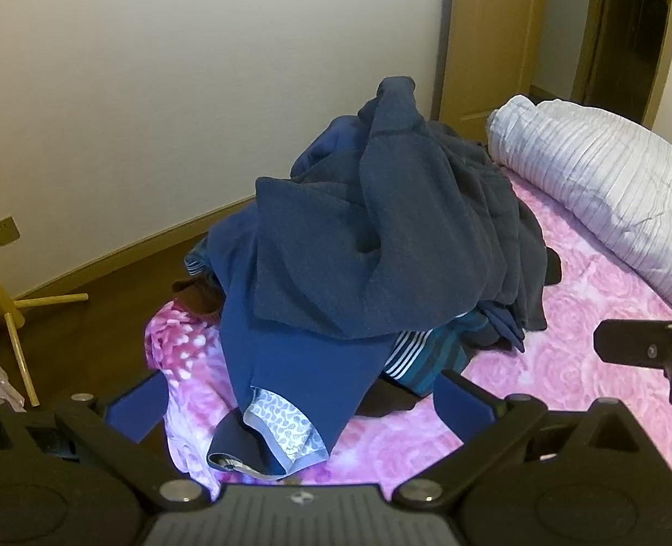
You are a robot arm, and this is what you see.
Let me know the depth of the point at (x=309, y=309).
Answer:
The camera is separated from the point at (x=309, y=309) by 12.6 in.
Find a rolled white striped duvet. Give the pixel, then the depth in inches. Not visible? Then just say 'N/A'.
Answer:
(x=628, y=198), 21.5 in
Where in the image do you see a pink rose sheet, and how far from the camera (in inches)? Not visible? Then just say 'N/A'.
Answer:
(x=584, y=363), 17.9 in
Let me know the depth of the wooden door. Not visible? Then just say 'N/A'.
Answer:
Judging by eye, the wooden door is 51.2 in from the camera.
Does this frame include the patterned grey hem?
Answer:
Yes.
